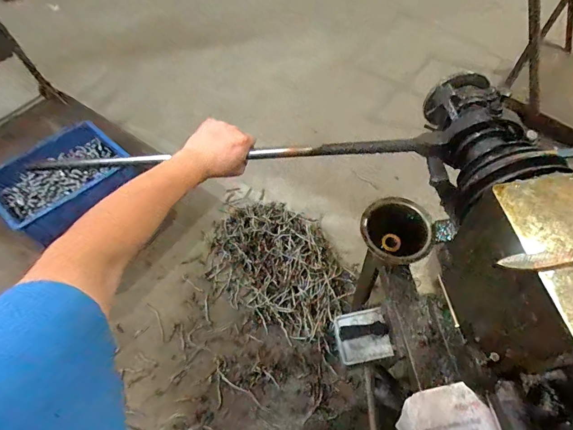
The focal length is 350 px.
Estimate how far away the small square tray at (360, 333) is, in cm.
65.1
